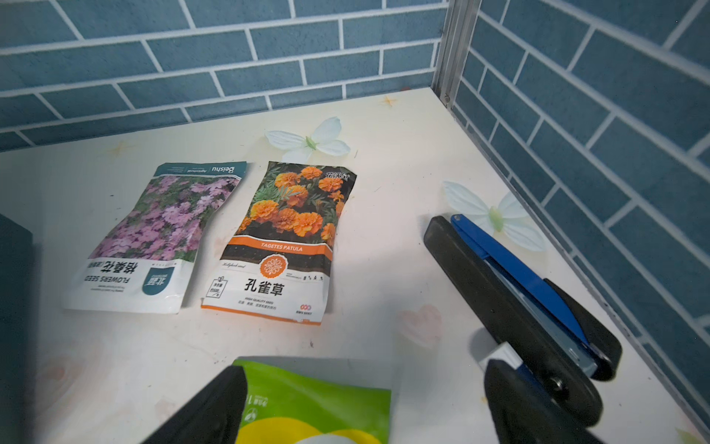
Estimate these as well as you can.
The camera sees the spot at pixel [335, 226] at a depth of two hundred fifty-six millimetres.
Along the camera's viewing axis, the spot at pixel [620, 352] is one hundred seventy-one millimetres out.
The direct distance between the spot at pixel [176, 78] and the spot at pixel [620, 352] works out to five hundred forty-four millimetres.
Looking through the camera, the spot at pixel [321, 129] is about three hundred sixty-two millimetres away.
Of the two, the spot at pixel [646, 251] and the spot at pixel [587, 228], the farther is the spot at pixel [587, 228].
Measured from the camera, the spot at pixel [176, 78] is three hundred forty-eight millimetres away.
